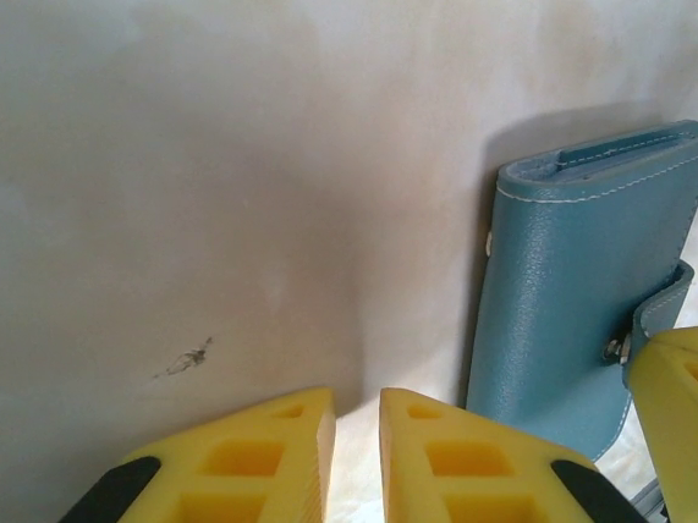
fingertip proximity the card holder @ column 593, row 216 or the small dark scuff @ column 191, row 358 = the small dark scuff
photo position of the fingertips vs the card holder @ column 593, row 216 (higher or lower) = lower
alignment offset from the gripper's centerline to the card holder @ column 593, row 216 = 0.047 m right; 0.033 m up
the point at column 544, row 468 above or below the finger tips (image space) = below
